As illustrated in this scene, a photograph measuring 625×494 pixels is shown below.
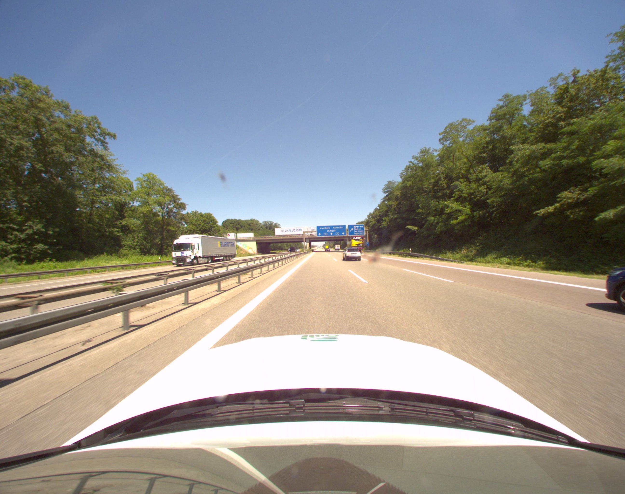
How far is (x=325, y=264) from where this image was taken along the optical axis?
2174 centimetres

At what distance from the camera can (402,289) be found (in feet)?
27.4

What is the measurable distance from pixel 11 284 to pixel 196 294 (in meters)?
19.9

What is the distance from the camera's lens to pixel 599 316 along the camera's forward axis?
4.94 m

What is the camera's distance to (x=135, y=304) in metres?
4.37

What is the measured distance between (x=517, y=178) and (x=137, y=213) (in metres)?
59.4

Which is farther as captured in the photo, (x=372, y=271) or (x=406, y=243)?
(x=406, y=243)

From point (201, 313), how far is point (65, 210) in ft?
150

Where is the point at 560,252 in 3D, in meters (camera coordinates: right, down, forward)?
(17.40, 0.46, 16.71)

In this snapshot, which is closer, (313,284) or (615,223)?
(313,284)

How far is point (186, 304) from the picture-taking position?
664 centimetres

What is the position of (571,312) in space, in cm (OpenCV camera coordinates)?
(569, 147, 522)

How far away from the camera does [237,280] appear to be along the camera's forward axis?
11.4 metres

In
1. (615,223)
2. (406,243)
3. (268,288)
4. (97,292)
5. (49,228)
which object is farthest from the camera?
(406,243)

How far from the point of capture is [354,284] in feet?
31.7

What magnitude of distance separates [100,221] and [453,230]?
5966cm

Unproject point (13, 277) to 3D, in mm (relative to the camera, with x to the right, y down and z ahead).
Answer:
(-22237, 2324, 17115)

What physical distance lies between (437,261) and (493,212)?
10.2 m

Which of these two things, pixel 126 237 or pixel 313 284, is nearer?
pixel 313 284

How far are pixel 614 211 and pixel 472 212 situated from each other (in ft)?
49.3

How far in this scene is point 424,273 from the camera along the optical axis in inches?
515

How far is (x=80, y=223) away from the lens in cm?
4030

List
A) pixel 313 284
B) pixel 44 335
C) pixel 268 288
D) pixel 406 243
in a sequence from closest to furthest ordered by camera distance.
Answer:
pixel 44 335
pixel 268 288
pixel 313 284
pixel 406 243
